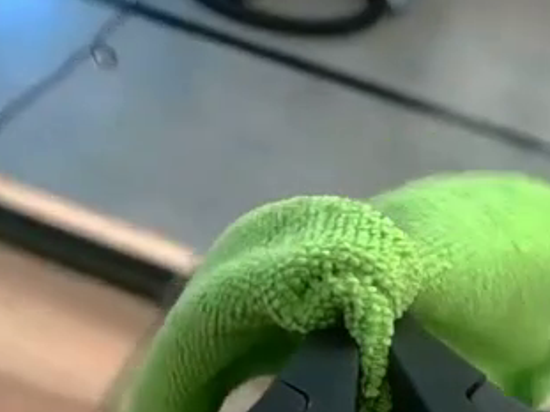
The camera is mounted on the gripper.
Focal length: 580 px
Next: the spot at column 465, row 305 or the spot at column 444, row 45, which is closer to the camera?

the spot at column 465, row 305

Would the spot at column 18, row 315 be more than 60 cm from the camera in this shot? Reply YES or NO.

NO

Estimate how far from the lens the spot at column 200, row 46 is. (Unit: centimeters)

about 184 cm

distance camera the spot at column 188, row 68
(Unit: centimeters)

about 178 cm

